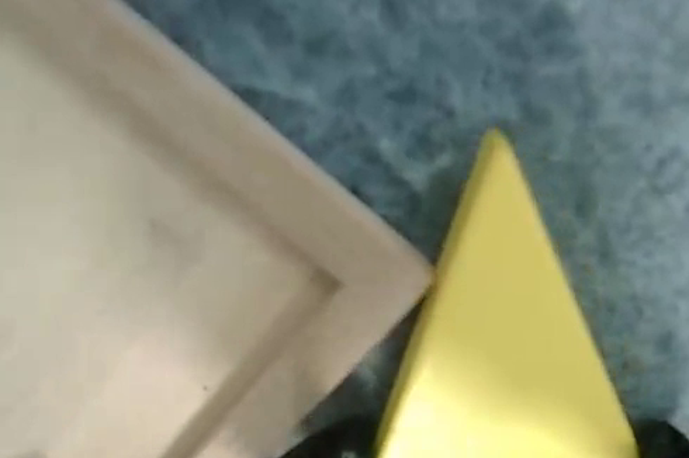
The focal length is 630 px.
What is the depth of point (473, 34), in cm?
9.0
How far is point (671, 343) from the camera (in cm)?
10.9
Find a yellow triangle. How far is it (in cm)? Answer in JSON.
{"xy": [508, 440], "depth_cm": 10.5}
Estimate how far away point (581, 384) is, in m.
0.102
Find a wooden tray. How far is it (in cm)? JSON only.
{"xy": [179, 283], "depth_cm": 10.5}
